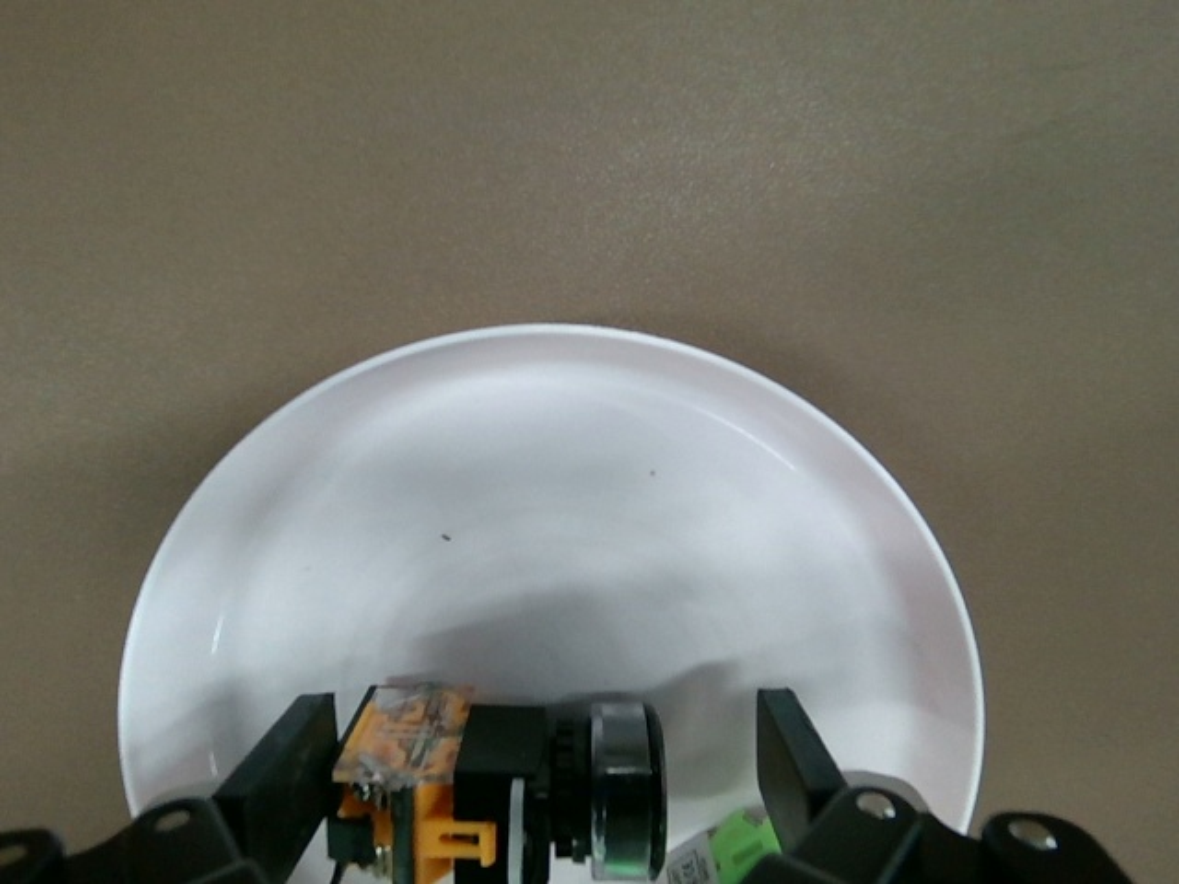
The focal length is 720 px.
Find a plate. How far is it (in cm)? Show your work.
Position in the image: (542, 514)
Endpoints: (155, 557), (962, 604)
Size in pixels = sqrt((962 - 155)^2 + (604 - 557)^2) = 808 px
Physical size ≈ 16.5 cm
Distance = focal length * physical size / size in pixels = 720 * 16.5 / 808 = 14.7 cm
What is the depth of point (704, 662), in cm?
16.6
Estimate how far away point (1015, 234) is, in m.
0.152
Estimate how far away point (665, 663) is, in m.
0.167
